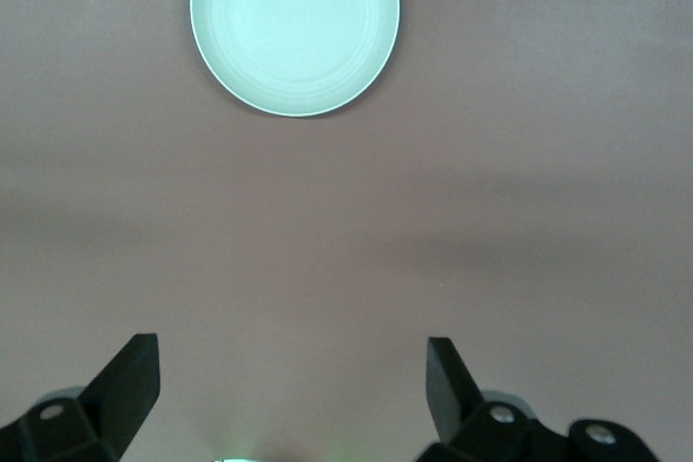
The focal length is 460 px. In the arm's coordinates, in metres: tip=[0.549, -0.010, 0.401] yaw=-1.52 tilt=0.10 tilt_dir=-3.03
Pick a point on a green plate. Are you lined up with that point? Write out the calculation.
Green plate: at (295, 5)
Where the gripper would land: (312, 159)
Gap right in the picture ≈ -0.016 m
Gap up in the picture ≈ 0.176 m
Picture right, in the arm's axes = (cos(yaw), sin(yaw)) = (cos(-1.52), sin(-1.52)) = (0.051, -0.999)
Picture up, in the arm's axes = (-sin(yaw), cos(yaw)) = (0.999, 0.051)
Move = gap right × picture right + gap up × picture up = -0.016 × (0.051, -0.999) + 0.176 × (0.999, 0.051) = (0.175, 0.025) m
Goal = tip + move = (0.549, -0.010) + (0.175, 0.025) = (0.724, 0.015) m
Distance to move = √(0.175² + 0.025²) = 0.177 m
Lined up (within 0.02 m)? 0.177 ≥ 0.02, so no
